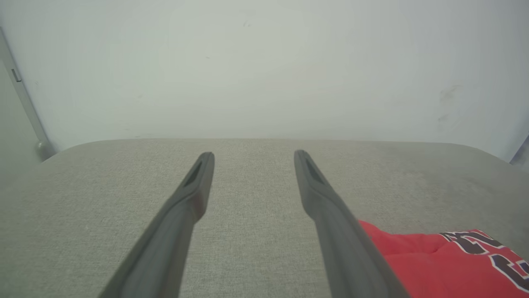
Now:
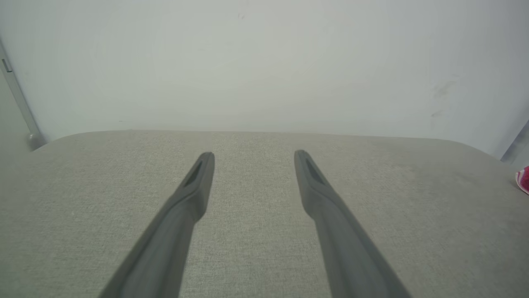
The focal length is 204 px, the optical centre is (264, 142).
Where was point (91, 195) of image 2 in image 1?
[104, 207]
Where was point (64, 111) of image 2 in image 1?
[72, 120]
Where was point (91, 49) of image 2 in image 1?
[99, 59]
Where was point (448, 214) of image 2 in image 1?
[464, 223]
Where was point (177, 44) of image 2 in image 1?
[184, 53]
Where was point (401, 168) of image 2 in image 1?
[413, 175]
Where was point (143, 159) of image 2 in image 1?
[154, 170]
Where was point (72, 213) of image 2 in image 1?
[86, 227]
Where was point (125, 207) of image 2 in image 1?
[139, 220]
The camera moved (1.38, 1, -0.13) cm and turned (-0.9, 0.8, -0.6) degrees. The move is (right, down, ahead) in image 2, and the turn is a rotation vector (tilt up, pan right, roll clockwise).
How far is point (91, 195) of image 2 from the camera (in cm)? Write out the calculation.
Match in image 1: (104, 207)
Lens distortion: too large to triangulate
Estimated depth ≈ 26.4 cm
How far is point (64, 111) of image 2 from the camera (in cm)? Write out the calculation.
Match in image 1: (72, 120)
Lens distortion: too large to triangulate
Estimated depth ≈ 62.7 cm
